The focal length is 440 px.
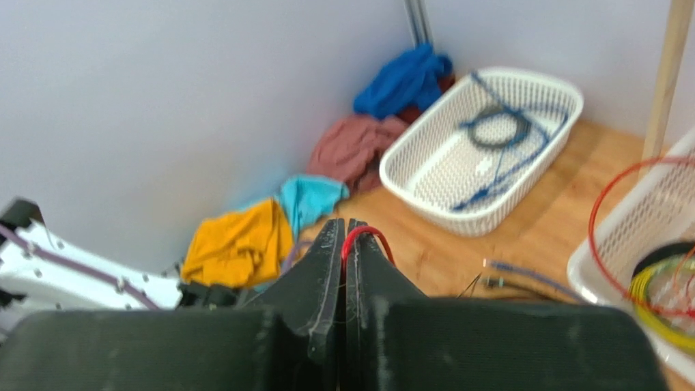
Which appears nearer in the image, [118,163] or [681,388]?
[681,388]

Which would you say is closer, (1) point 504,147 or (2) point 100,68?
(2) point 100,68

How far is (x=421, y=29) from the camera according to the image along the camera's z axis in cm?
99.7

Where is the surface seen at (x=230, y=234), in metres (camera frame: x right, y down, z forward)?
(-0.219, 0.072, 0.823)

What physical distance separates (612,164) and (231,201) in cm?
71.7

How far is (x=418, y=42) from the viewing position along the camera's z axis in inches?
40.15

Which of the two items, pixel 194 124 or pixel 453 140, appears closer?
pixel 194 124

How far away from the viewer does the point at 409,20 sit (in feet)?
3.23

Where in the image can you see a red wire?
(348, 244)

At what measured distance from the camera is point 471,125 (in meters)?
0.89

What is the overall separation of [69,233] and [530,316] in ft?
2.87

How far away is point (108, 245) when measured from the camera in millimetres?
806

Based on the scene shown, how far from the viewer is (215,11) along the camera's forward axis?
73.2 cm

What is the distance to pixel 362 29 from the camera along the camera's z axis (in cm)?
92.1

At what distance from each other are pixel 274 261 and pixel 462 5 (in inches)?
24.50

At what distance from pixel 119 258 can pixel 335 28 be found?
0.62 m

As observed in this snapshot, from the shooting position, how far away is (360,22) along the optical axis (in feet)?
2.99

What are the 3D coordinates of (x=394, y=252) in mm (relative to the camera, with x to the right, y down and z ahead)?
(81, 98, 764)
